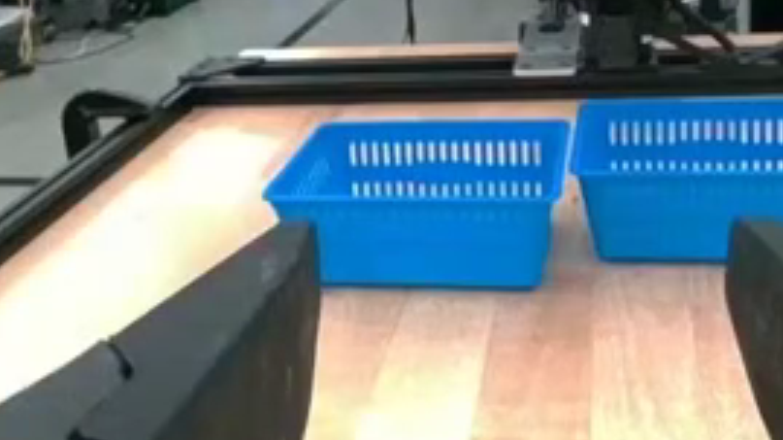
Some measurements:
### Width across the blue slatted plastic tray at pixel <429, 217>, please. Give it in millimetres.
Around 139 mm.

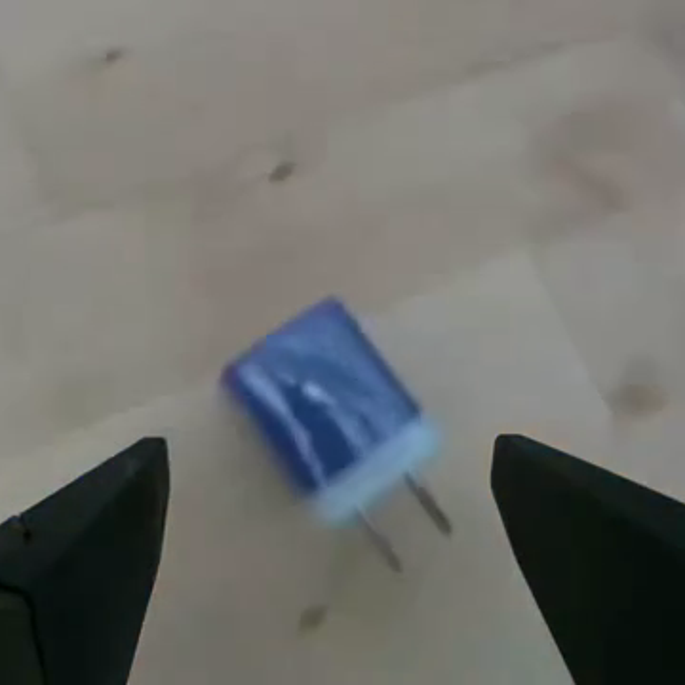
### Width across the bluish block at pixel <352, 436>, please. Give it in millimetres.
Around 35 mm.

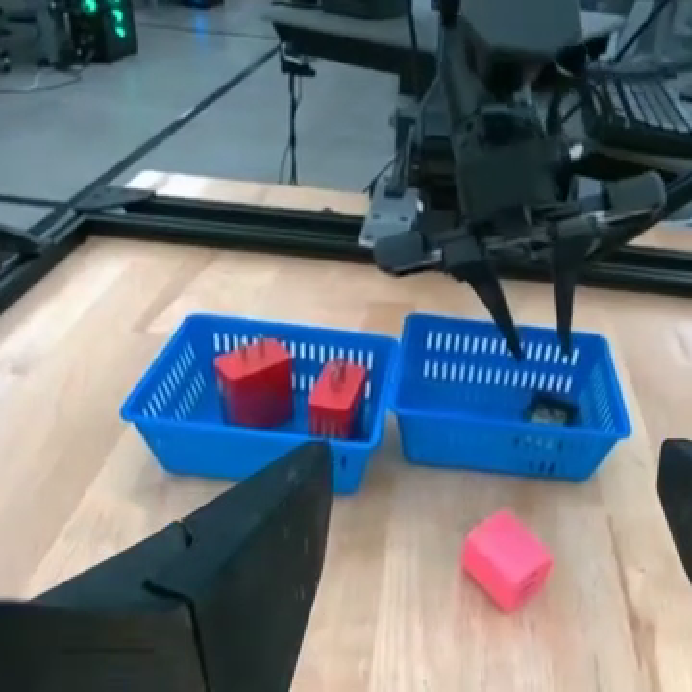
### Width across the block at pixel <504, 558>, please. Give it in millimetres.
Around 47 mm.

